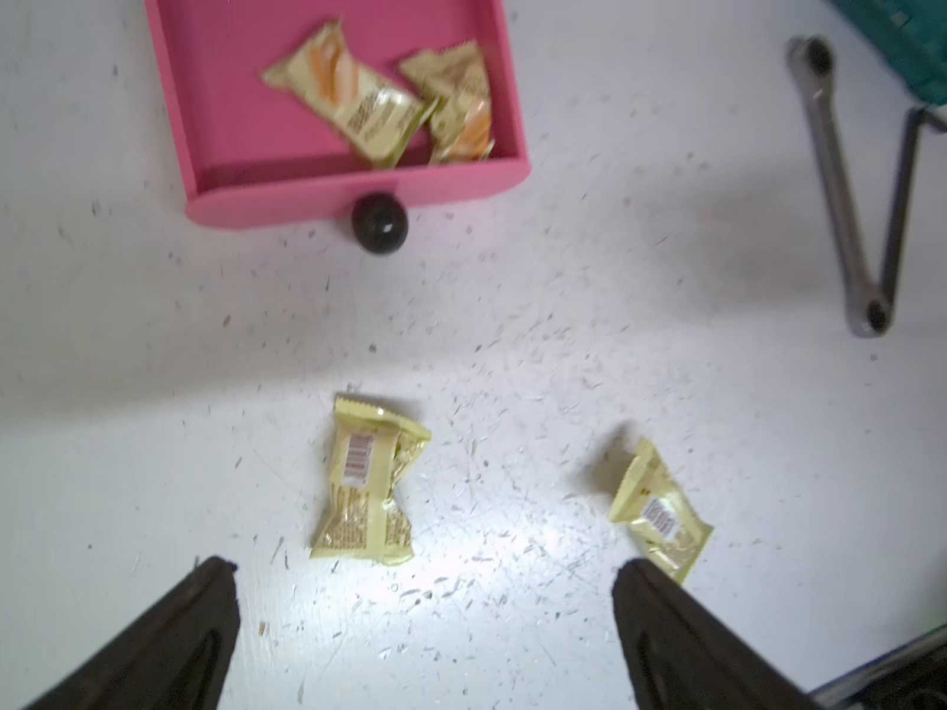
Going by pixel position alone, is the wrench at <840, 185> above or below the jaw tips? Above
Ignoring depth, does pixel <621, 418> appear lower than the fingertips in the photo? No
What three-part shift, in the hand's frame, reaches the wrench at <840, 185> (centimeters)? Right 33.3 centimetres; up 5.7 centimetres; forward 28.0 centimetres
